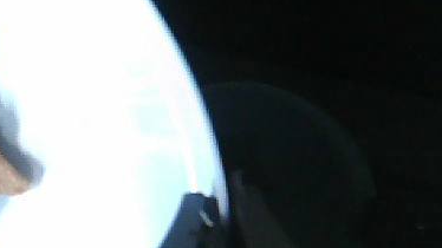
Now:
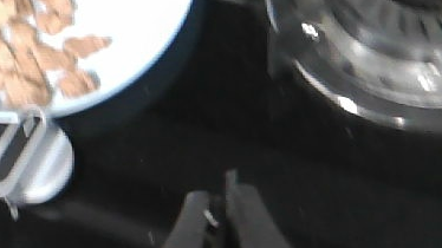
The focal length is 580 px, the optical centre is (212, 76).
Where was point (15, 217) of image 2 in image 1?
out of view
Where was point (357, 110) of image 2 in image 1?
out of view
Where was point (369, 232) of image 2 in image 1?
out of view
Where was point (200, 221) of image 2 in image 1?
on the gripper
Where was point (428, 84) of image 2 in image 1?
out of view
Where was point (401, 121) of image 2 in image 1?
out of view
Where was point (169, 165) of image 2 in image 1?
out of view
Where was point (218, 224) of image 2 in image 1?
on the gripper
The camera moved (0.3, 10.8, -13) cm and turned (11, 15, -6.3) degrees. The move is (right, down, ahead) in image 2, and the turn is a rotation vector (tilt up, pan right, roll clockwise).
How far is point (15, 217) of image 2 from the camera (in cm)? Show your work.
Match in image 1: out of view, so can't triangulate
Depth by eye ≈ 30.9 cm
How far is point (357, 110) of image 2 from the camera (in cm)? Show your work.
Match in image 1: out of view, so can't triangulate
Depth by eye ≈ 31.3 cm
